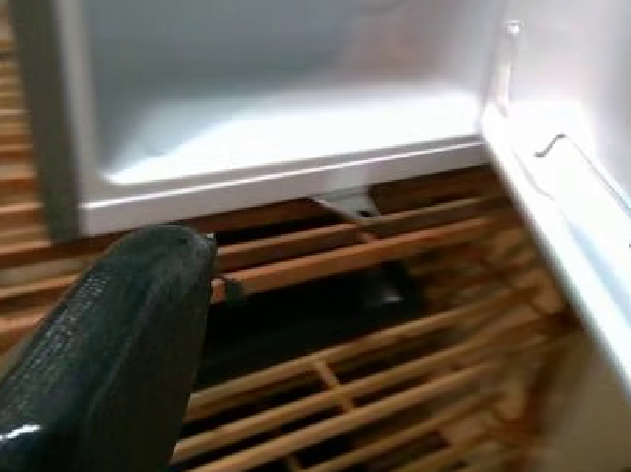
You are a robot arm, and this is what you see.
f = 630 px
How far does the spot at [36, 219] lie from the point of view of this shot?
[A] 78 inches
[B] 37 inches
[C] 17 inches
Answer:
[C]
What is the distance between the camera and the spot at [170, 409]?
[A] 11 inches
[B] 3 inches
[C] 6 inches
[D] 2 inches
Answer:
[B]
Quick sanity check: the spot at [398, 244] more than 10 inches out from the camera?
[A] Yes
[B] No
Answer:
[A]
Find the distance between the spot at [519, 114] and the camera.
[A] 13 inches
[B] 18 inches
[C] 9 inches
Answer:
[B]
